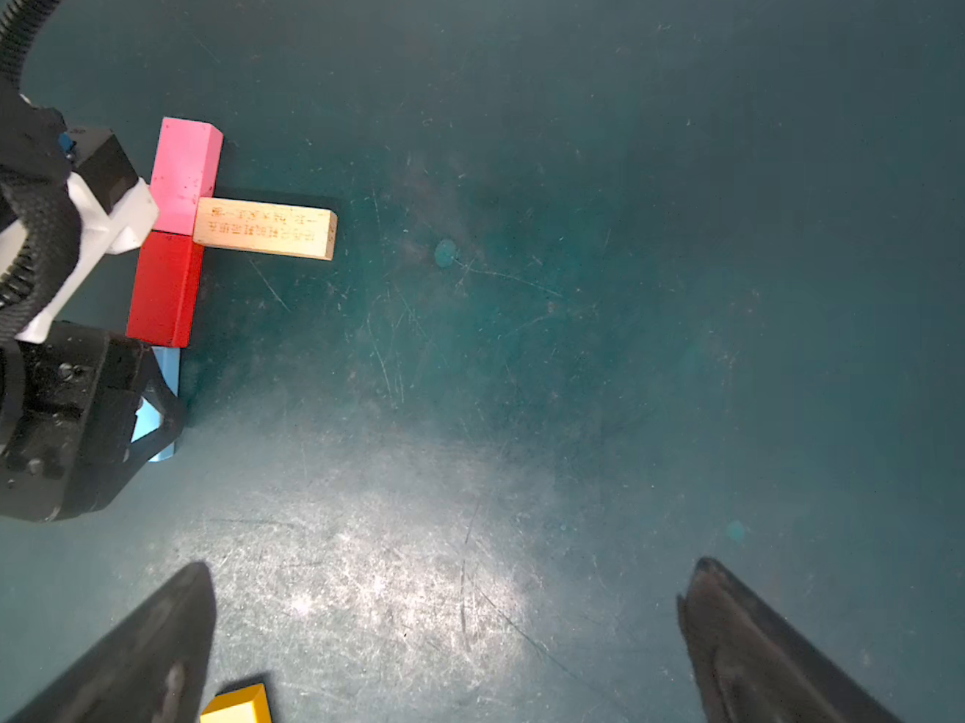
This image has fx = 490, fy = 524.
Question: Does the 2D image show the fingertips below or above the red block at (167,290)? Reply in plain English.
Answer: The fingertips appear below the red block at (167,290) in the 2D image.

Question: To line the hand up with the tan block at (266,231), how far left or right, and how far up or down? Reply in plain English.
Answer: The offset is 9.7 cm left and 0.3 cm up.

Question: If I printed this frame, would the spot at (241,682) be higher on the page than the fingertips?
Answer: No.

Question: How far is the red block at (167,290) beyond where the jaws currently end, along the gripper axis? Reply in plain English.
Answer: 19.2 cm or so.

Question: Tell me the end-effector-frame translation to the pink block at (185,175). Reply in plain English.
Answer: Go 14.5 cm left, 2.9 cm up and 22.2 cm forward.

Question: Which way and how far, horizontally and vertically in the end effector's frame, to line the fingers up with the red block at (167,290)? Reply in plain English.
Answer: To center the red block at (167,290) on the tool axis, the gripper moves 15.3 cm left and 2.5 cm down.

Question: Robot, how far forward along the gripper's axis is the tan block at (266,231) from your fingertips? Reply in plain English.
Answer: Around 20.5 cm forward.

